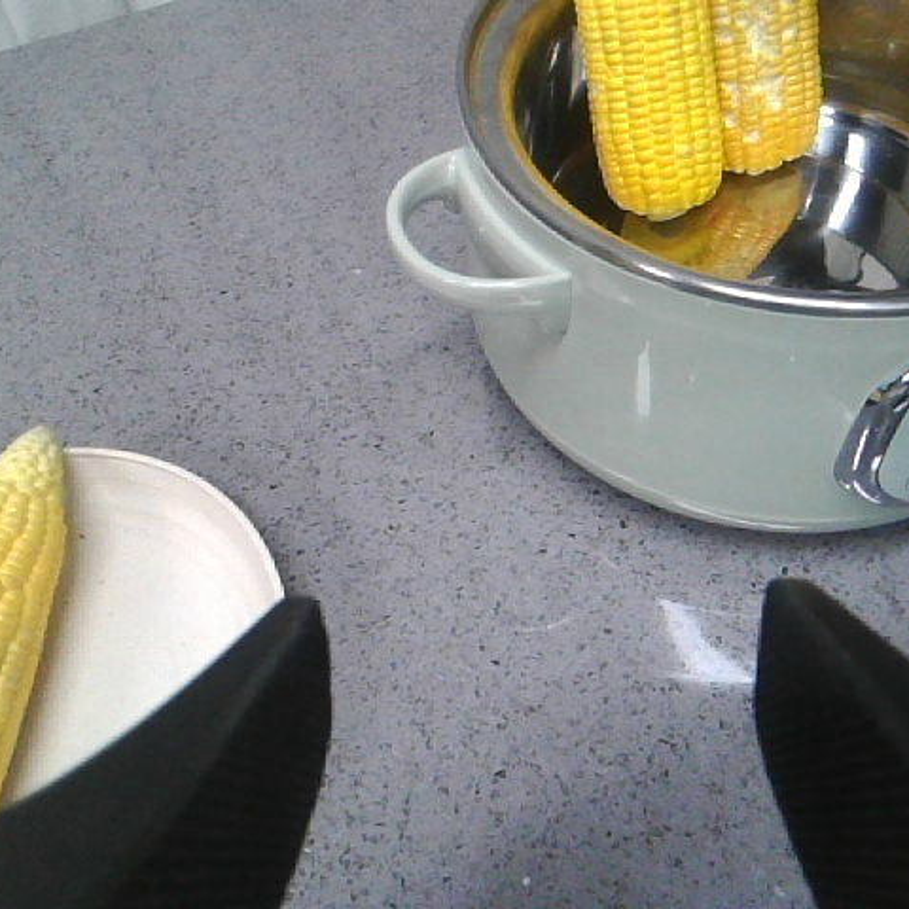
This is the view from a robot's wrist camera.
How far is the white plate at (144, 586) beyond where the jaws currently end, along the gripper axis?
20.0 centimeters
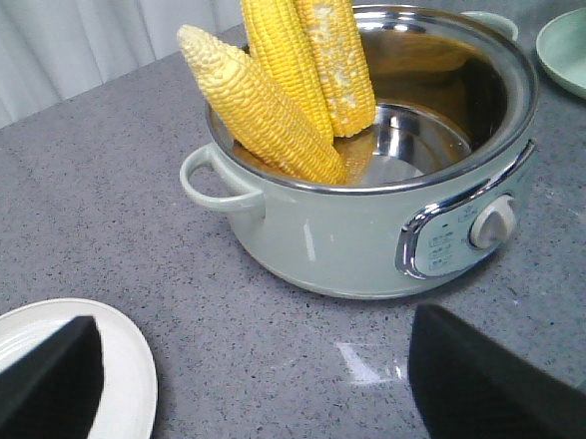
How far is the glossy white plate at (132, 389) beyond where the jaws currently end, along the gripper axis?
19.3 centimeters
